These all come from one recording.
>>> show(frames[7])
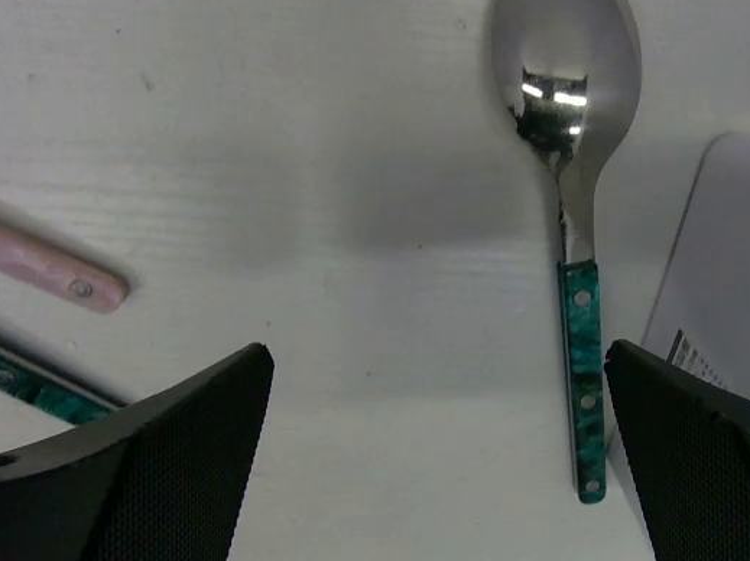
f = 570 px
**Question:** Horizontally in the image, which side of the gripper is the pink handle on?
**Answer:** Left.

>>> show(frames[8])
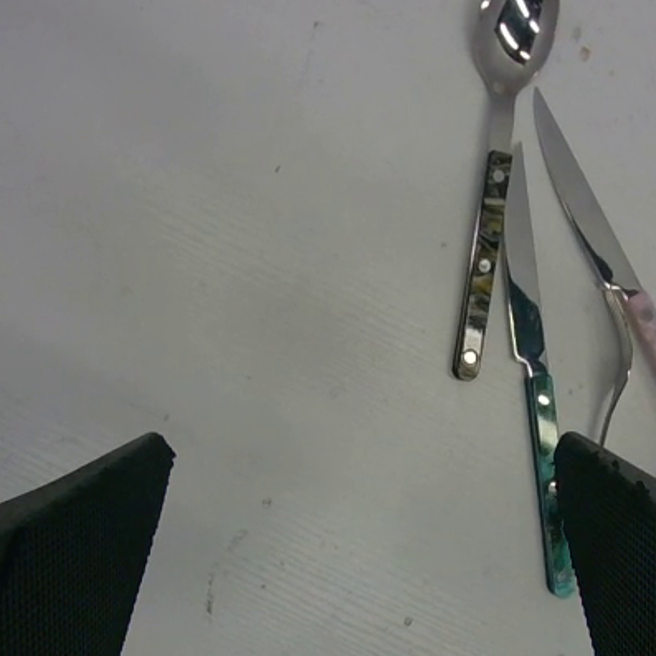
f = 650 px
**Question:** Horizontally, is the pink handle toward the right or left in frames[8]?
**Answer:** Right.

